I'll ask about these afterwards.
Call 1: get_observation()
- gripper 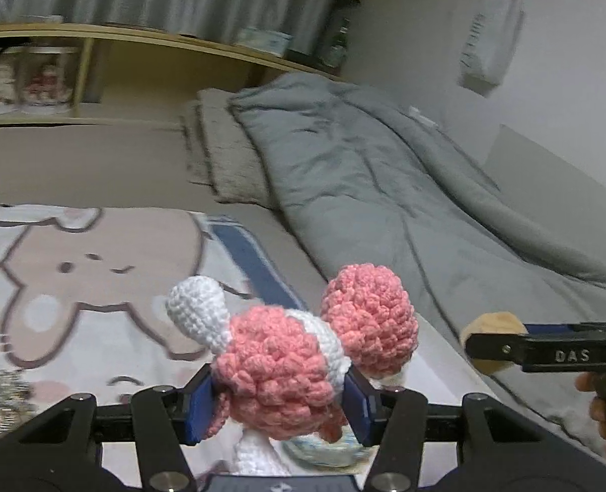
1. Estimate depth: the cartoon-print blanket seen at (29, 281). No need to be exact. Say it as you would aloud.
Three hundred ninety-eight millimetres
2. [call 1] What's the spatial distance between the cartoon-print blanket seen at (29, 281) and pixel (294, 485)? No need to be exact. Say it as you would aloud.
Four hundred ninety-five millimetres
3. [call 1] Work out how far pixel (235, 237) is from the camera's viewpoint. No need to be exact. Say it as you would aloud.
Six hundred sixty-eight millimetres
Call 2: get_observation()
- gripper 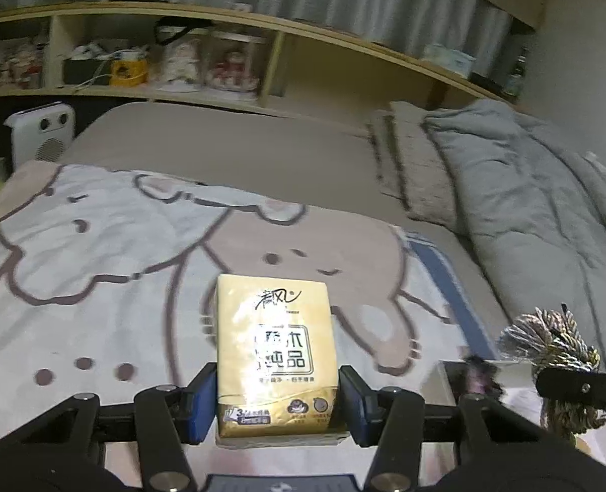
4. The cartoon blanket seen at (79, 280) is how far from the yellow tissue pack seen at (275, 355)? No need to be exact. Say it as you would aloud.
Three hundred fifty-three millimetres
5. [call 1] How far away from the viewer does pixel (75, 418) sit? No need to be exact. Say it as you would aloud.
Seventy-three millimetres
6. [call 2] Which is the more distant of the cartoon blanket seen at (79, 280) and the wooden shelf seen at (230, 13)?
The wooden shelf
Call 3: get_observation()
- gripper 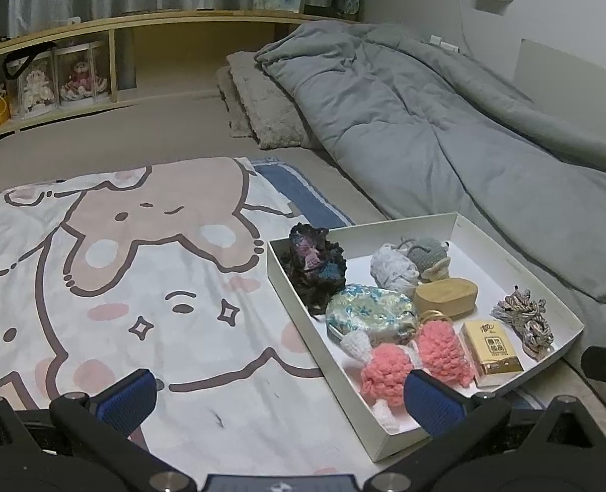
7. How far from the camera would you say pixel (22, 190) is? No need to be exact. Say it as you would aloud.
Five hundred sixty-five millimetres
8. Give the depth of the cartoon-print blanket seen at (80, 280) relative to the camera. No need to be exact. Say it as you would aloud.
Four hundred nine millimetres
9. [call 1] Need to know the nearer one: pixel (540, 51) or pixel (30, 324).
Pixel (30, 324)
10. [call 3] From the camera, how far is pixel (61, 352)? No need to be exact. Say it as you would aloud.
Three hundred fifteen millimetres
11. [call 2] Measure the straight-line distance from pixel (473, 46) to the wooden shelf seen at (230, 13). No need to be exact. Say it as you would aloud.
One thousand one millimetres
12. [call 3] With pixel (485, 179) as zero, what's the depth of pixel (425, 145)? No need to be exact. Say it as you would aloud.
One hundred eighteen millimetres
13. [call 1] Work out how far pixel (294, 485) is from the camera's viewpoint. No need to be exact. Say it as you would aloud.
Fifty-six millimetres
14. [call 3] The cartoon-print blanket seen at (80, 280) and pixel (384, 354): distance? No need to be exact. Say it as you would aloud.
Three hundred sixty-seven millimetres
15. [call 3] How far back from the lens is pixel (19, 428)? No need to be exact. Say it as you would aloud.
Fifty-nine millimetres
